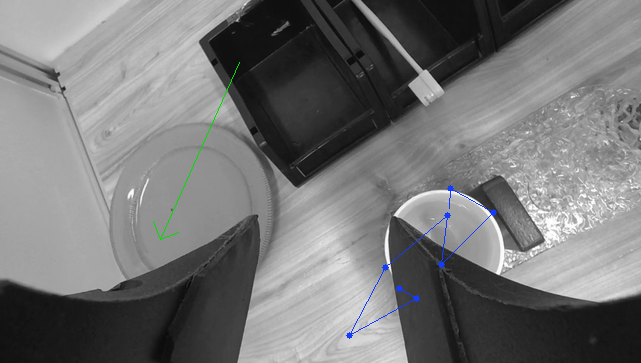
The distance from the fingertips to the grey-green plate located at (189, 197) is 30.5 centimetres.
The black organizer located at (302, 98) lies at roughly 38.9 centimetres from the camera.
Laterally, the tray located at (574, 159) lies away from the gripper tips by 24.2 centimetres right.
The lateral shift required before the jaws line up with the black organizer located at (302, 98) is 2.8 centimetres left.
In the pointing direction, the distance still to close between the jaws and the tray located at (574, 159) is 13.7 centimetres.
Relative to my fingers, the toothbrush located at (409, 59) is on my right.
